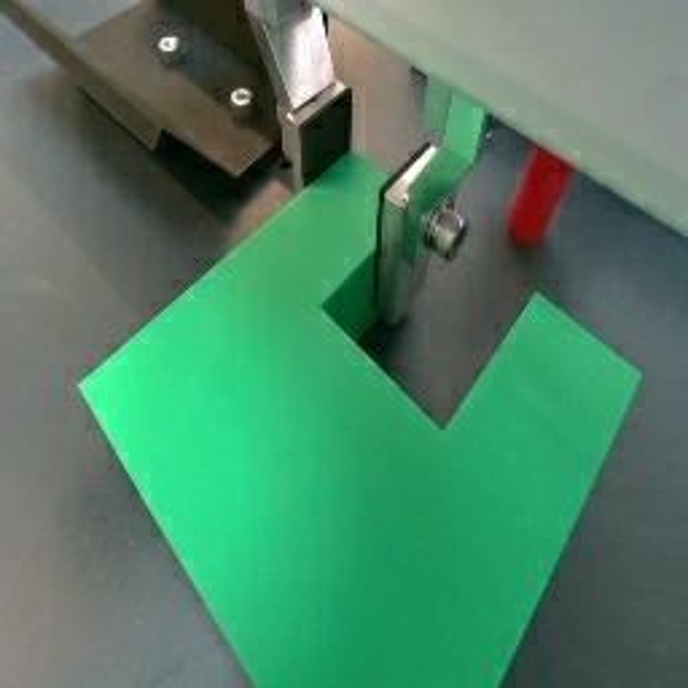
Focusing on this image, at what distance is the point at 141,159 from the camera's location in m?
0.18

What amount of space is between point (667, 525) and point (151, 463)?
14.5 centimetres

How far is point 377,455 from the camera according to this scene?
10.1 centimetres

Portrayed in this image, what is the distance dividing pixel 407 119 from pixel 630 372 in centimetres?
13.3

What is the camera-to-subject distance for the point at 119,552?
0.374 feet

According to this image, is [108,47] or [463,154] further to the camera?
[108,47]

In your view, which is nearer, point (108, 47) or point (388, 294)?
point (388, 294)

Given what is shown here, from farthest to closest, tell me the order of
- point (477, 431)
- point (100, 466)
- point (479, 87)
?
point (100, 466) > point (477, 431) > point (479, 87)

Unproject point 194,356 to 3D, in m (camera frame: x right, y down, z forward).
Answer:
(-0.038, 0.003, 0.113)

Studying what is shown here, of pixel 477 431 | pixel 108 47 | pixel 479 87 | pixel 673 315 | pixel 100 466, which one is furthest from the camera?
pixel 108 47

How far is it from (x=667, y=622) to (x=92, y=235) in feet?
0.69

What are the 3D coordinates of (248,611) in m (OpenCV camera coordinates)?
(-0.018, 0.042, 0.086)

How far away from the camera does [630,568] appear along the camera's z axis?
11.7 centimetres

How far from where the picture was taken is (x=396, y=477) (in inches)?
3.88

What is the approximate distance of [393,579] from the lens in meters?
0.09

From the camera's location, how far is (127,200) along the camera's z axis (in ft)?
0.56

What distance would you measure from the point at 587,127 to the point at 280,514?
8.0 cm

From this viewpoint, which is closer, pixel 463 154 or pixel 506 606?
pixel 506 606

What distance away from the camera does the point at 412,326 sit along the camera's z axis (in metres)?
0.15

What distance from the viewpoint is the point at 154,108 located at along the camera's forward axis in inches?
7.36

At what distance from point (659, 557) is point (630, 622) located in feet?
0.06

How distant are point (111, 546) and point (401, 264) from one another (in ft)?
0.34

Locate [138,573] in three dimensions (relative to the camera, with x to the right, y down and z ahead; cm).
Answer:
(-5.3, 4.7, 11.2)
